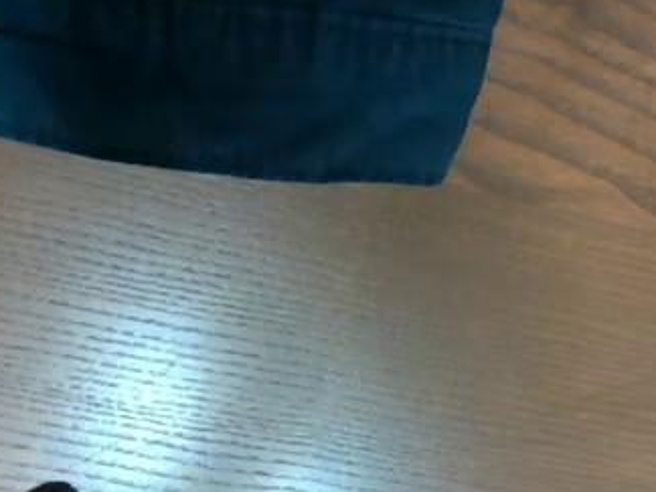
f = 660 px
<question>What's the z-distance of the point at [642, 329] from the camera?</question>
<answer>It's about 26.1 centimetres away.</answer>
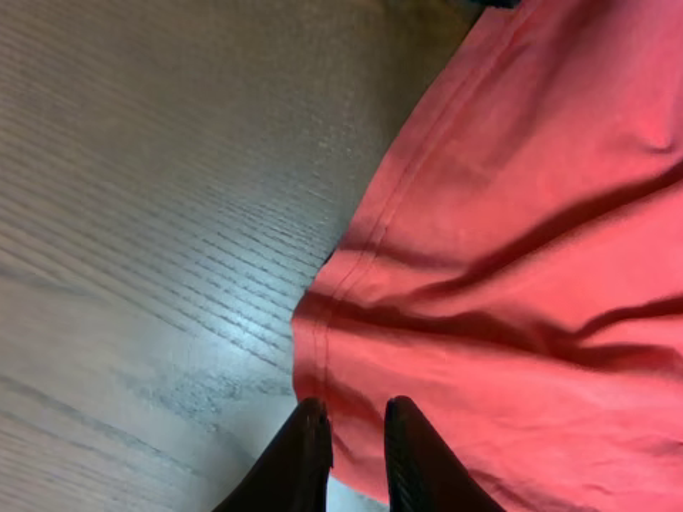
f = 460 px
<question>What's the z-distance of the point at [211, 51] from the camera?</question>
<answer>It's about 21.4 centimetres away.</answer>
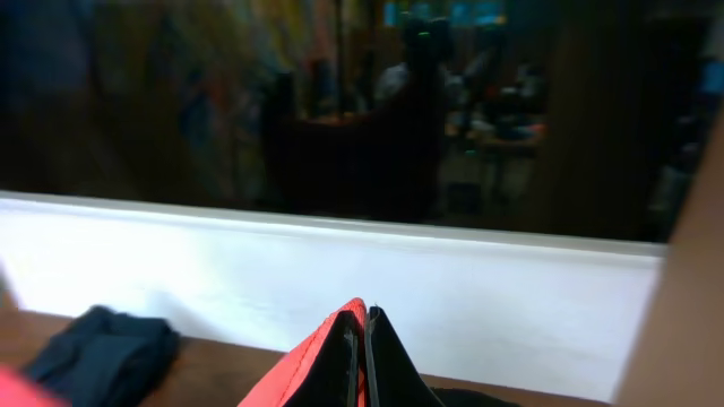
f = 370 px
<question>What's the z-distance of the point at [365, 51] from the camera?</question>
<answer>It's about 64.2 centimetres away.</answer>
